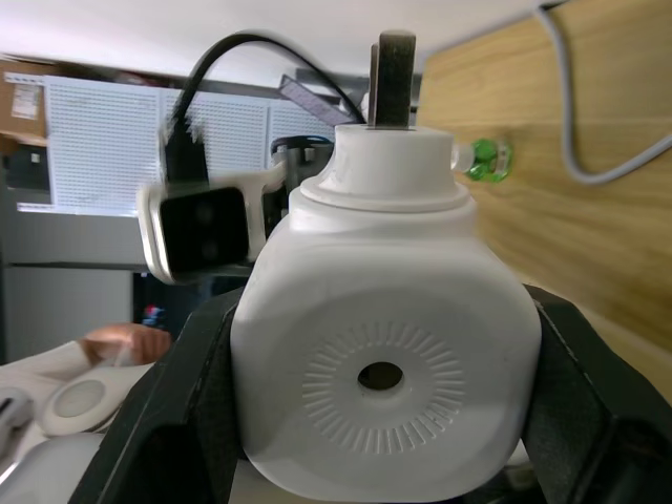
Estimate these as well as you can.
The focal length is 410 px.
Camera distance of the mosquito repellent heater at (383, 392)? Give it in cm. 8
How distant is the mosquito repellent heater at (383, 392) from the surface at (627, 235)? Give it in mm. 282
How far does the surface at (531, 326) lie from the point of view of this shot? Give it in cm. 7
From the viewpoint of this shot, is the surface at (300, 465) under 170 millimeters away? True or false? True.
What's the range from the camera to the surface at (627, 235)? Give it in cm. 28
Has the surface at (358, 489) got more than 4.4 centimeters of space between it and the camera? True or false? True.
